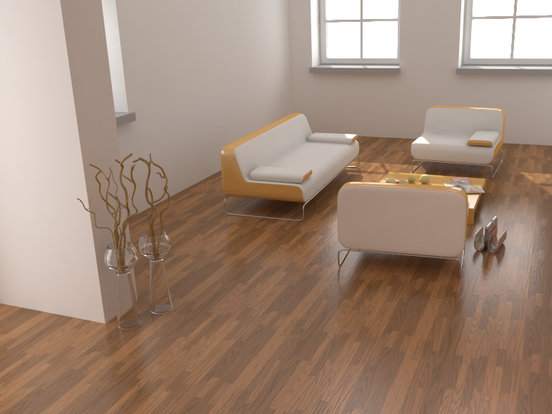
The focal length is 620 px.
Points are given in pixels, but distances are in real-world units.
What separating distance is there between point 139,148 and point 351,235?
8.30 feet

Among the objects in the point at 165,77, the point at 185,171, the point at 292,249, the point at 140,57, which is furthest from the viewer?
the point at 185,171

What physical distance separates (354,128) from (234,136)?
2.16 meters

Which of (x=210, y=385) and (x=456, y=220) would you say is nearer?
(x=210, y=385)

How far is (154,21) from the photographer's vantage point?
612 centimetres

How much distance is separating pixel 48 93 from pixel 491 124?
17.1 ft

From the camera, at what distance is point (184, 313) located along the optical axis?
413cm

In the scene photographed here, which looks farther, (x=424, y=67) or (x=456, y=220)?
(x=424, y=67)

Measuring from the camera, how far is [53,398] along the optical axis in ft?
10.8

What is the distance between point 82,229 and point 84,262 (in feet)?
0.76

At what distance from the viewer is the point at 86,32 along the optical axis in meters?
3.64

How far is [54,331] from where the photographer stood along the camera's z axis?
13.0ft

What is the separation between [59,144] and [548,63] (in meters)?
6.81

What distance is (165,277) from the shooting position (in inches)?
162

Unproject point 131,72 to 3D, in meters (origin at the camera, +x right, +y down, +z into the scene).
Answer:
(-1.35, -1.25, 5.86)

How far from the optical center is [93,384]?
340 cm

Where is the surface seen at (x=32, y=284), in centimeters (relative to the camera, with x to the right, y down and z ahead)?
(-162, 51, 421)

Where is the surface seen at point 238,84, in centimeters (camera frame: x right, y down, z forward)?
(-47, -154, 785)

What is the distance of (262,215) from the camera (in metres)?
5.95

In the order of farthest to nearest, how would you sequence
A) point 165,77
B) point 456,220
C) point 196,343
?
point 165,77 > point 456,220 > point 196,343

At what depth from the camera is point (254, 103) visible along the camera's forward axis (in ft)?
27.3

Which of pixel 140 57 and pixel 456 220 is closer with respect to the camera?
pixel 456 220

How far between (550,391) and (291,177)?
10.1 ft
